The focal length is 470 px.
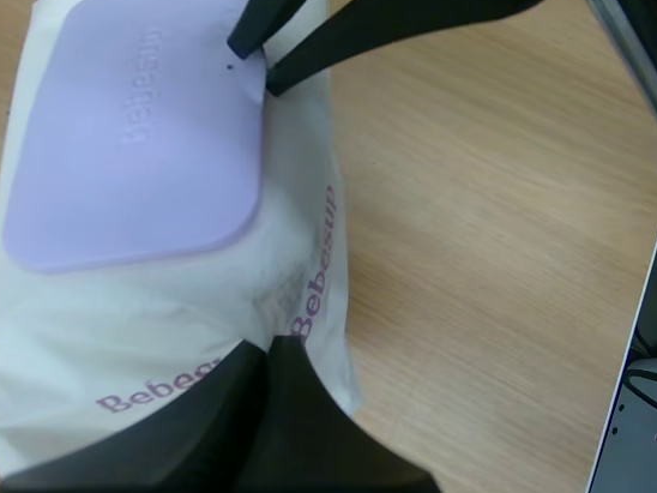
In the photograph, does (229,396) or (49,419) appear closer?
(229,396)

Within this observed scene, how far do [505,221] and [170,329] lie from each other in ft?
0.57

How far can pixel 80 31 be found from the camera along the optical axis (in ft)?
0.47

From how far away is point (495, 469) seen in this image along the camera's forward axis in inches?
7.90

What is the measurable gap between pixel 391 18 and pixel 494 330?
0.16 meters

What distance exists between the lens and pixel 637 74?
0.10 meters

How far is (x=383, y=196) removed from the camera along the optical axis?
0.23 m

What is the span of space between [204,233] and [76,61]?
0.07m

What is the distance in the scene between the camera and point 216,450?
0.07 metres

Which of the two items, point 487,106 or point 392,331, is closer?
point 392,331

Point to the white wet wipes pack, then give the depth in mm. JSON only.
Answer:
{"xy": [160, 304], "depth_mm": 115}

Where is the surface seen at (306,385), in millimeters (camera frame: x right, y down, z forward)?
(-5, 28, 96)

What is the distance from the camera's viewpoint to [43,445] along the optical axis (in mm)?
124

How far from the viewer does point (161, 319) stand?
115 mm

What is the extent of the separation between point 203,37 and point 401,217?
0.417 feet

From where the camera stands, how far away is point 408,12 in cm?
9.4

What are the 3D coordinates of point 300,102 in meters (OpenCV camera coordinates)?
(-0.008, -0.042, 0.134)

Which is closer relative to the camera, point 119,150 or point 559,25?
point 119,150
